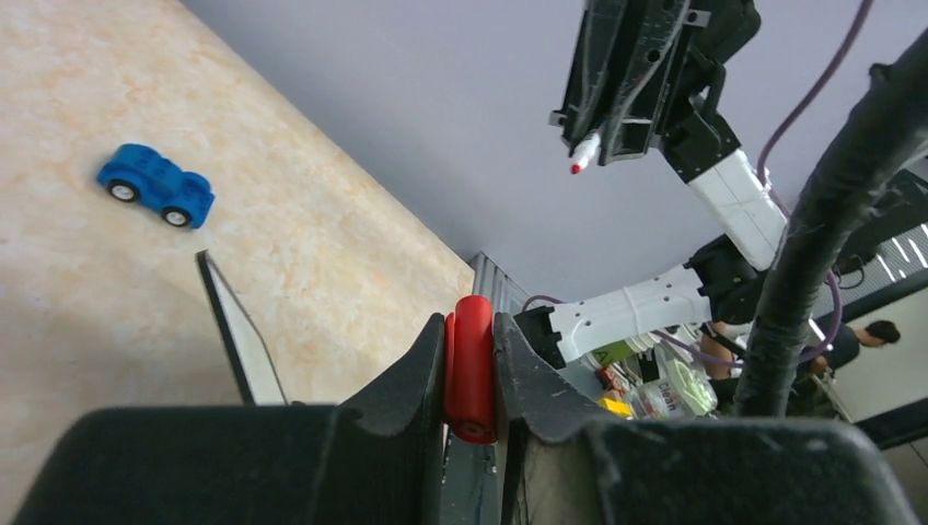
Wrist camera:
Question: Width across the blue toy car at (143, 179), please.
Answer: 5.0 centimetres

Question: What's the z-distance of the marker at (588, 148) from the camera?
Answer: 25.9 centimetres

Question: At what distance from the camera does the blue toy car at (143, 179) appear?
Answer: 44.5 centimetres

